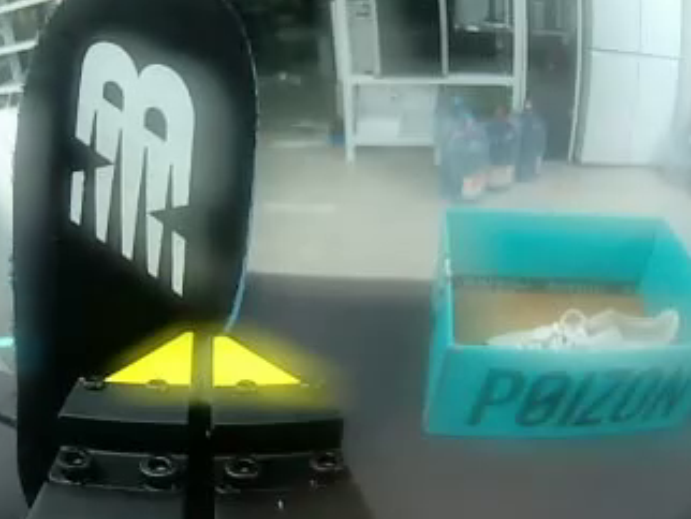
[INFO] camera depth of the teal shoebox at [567, 395] (meters): 0.47
[INFO] the point at [322, 230] distance from lens (meters): 2.36
[INFO] camera range to the point at [307, 172] (meters): 2.92
